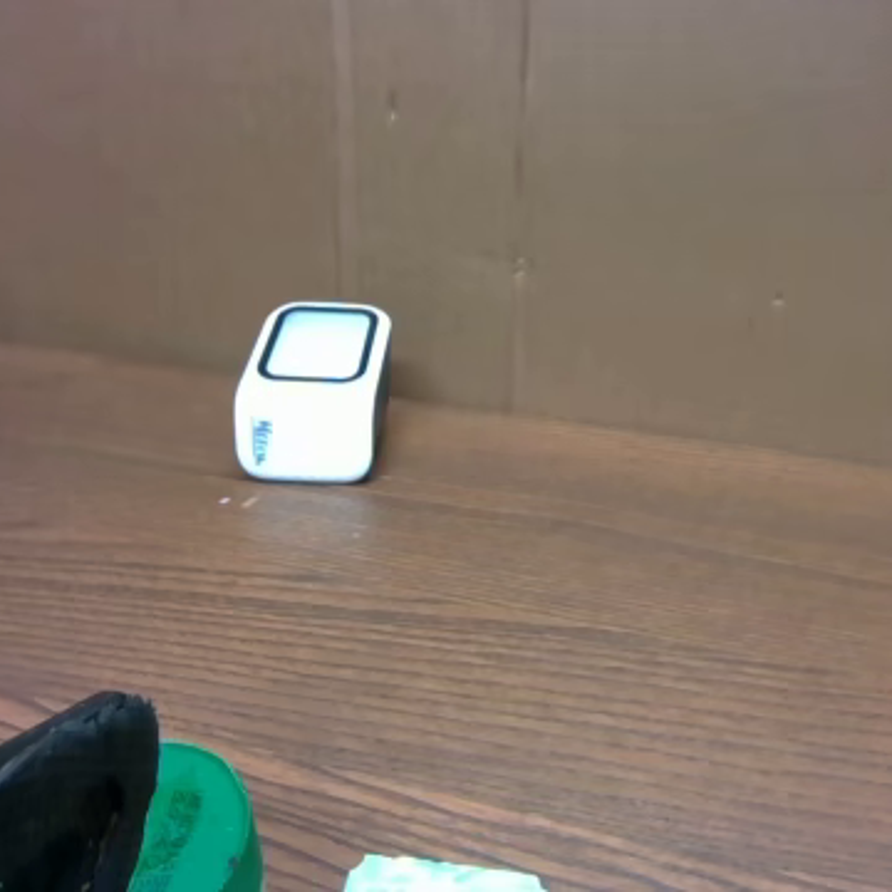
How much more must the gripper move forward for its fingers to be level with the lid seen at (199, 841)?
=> About 6 cm.
